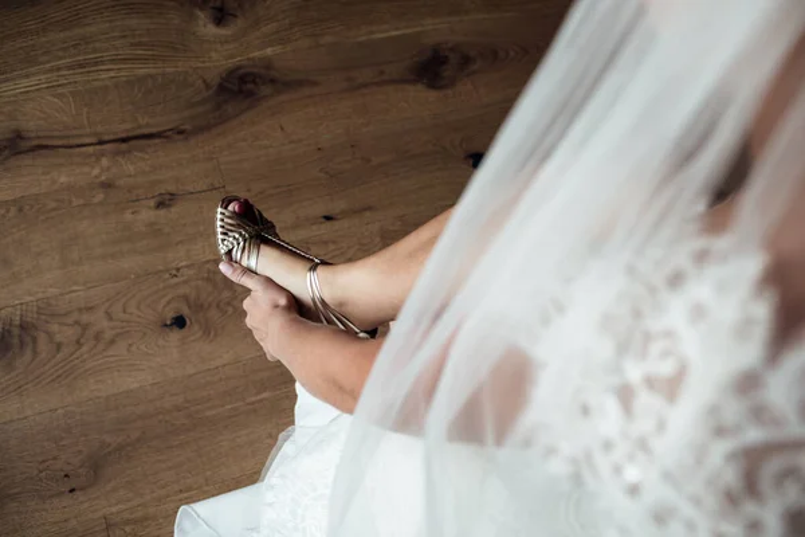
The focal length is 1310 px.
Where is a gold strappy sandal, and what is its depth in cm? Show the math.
Pixel: (248, 251)
Endpoints: (218, 210), (372, 337)
Size in pixels = sqrt((372 - 218)**2 + (337 - 210)**2) = 200 px
Actual size ~ 22.0 cm
Distance from the camera = focal length * actual size / size in pixels = 1310 * 22.0 / 200 = 144.1 cm
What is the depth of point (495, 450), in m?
0.952
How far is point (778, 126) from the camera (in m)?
0.863
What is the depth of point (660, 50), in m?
0.918
